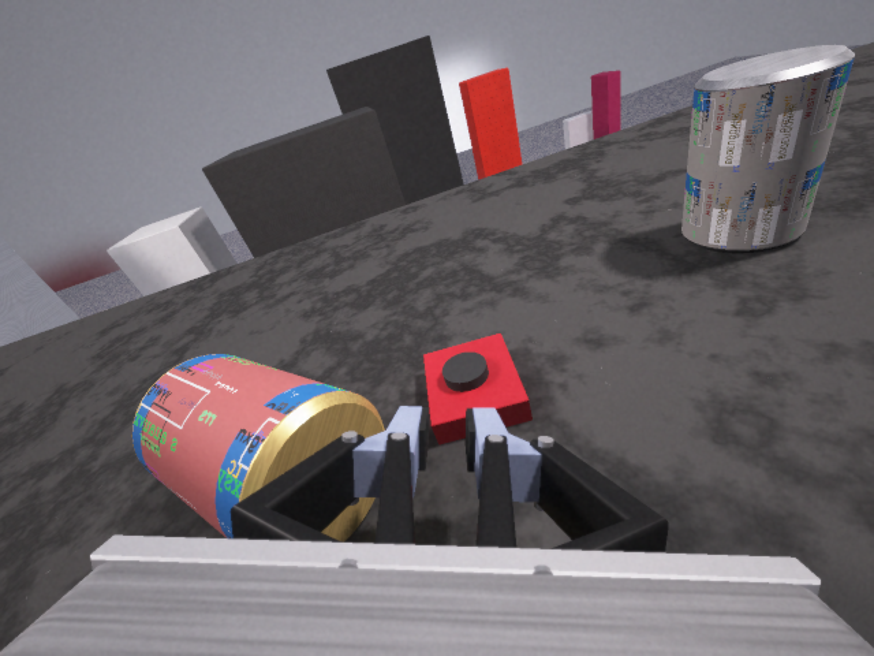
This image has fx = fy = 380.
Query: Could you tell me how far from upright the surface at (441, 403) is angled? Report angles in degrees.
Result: roughly 90°
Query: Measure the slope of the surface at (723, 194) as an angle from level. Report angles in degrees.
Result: roughly 90°
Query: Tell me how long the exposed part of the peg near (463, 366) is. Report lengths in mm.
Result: roughly 7 mm
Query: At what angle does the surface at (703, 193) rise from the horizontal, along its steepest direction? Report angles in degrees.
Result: roughly 90°
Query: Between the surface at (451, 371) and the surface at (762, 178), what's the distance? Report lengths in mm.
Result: roughly 226 mm
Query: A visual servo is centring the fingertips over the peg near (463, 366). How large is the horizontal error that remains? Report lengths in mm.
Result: roughly 65 mm
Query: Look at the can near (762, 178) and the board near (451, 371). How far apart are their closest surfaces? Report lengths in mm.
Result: roughly 171 mm
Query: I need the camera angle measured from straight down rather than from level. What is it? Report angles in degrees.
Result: roughly 57°
